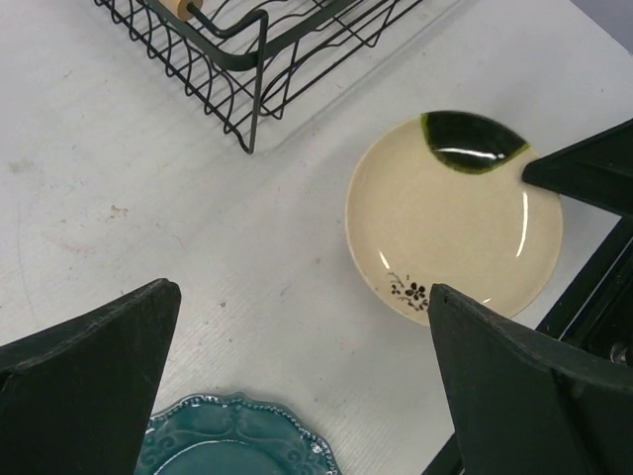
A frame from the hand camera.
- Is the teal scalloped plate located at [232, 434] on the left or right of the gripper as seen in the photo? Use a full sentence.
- With the gripper as reference, the teal scalloped plate sits to the left.
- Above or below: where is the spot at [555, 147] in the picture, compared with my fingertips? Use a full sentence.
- The spot at [555, 147] appears above the fingertips in the picture.
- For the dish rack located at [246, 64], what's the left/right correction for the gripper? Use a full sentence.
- The left/right gap between the gripper fingers and the dish rack measures 41 mm left.
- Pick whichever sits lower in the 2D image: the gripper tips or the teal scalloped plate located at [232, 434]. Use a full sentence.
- In the 2D image, the teal scalloped plate located at [232, 434] appears lower than the gripper tips.
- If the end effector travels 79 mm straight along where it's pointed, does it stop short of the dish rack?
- Yep.
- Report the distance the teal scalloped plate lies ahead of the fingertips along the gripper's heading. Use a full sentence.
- Only counting the approach direction, the teal scalloped plate is forward of the fingertip plane by 14 mm.
